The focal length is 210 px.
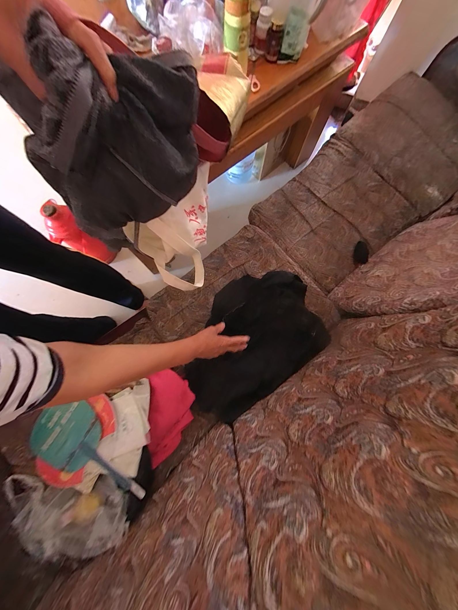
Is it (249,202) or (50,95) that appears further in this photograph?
(249,202)

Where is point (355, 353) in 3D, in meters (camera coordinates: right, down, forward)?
(0.288, 0.110, 0.478)

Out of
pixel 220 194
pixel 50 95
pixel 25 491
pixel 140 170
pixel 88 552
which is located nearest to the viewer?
pixel 50 95

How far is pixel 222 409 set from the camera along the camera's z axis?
0.604 metres

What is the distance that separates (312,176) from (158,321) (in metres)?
0.792

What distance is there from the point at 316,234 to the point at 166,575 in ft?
2.935

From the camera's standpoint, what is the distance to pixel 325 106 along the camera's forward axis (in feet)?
4.262

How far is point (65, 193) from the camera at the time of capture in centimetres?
34.0

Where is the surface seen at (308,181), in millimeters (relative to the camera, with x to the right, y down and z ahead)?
(301, -469, 801)

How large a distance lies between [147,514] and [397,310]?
2.445 feet

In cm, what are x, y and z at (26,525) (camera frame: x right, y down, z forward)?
(-45.9, 50.0, 47.6)

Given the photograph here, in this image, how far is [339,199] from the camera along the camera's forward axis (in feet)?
2.623

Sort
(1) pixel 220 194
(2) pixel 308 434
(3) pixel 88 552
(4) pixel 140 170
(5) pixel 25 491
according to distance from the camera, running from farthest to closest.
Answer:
(1) pixel 220 194 > (5) pixel 25 491 > (3) pixel 88 552 > (2) pixel 308 434 > (4) pixel 140 170

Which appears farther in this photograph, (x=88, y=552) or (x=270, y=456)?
(x=88, y=552)

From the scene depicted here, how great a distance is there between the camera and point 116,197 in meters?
0.295

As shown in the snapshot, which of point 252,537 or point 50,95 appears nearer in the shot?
point 50,95

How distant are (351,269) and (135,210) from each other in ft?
2.395

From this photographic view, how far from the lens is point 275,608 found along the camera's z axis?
0.199 m

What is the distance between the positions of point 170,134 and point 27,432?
783mm

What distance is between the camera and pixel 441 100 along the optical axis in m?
0.812

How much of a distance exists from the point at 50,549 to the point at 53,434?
23.1 centimetres

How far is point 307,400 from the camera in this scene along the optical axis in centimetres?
47.4

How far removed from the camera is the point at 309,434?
0.380 m
